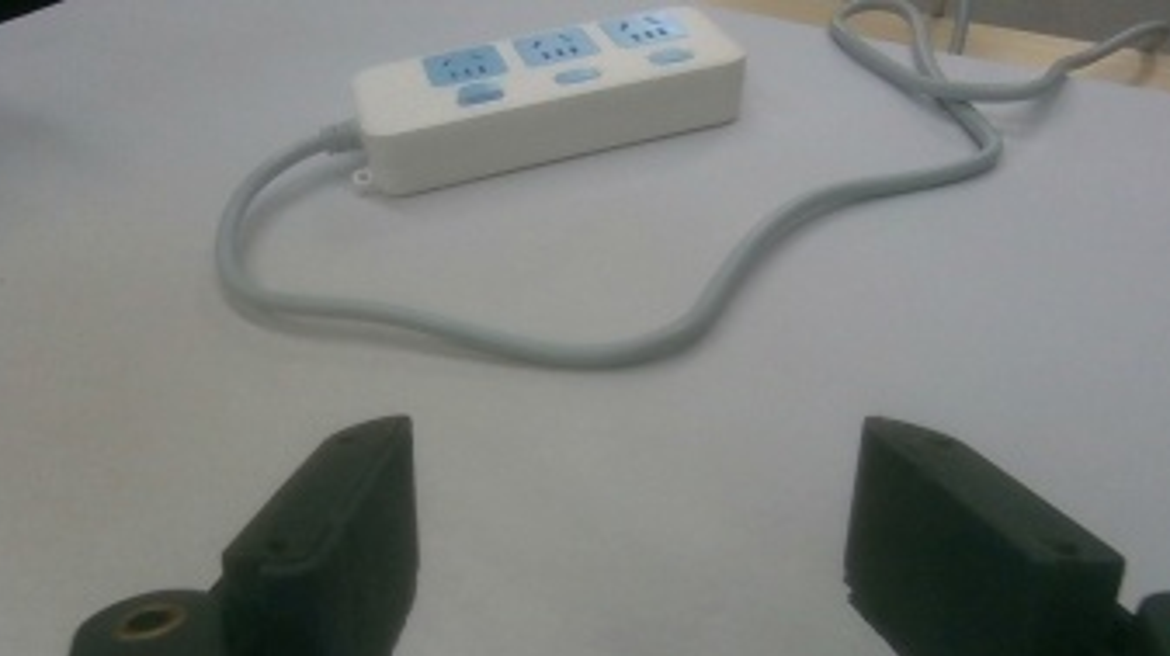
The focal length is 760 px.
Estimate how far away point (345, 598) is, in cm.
7.3
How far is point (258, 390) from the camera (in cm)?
24.6
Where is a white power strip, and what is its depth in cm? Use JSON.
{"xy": [491, 109], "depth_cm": 30.4}
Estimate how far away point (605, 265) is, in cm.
27.6
